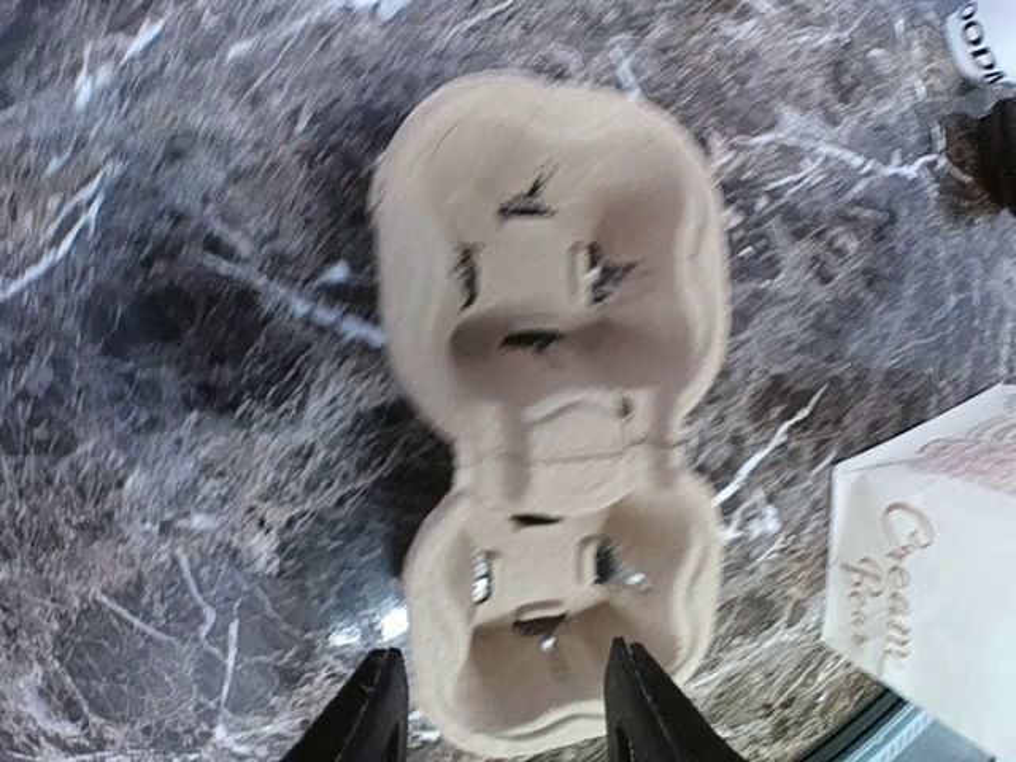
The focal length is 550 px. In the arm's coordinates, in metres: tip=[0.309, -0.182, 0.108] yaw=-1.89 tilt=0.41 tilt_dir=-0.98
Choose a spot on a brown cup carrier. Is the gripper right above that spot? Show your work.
Brown cup carrier: at (551, 245)
Where the gripper would land: (453, 557)
Error right in the image ≈ 0.045 m
Error up in the image ≈ 0.093 m
Image right, in the arm's axes = (cos(yaw), sin(yaw)) = (cos(-1.89), sin(-1.89)) = (-0.314, -0.949)
Image up, in the arm's axes = (-sin(yaw), cos(yaw)) = (0.949, -0.314)
Move = error right × image right + error up × image up = 0.045 × (-0.314, -0.949) + 0.093 × (0.949, -0.314) = (0.074, -0.072) m
Target = tip + move = (0.309, -0.182) + (0.074, -0.072) = (0.383, -0.254) m
Distance to move = √(0.074² + (-0.072)²) = 0.103 m
Lined up (within 0.02 m)? 0.103 ≥ 0.02, so no
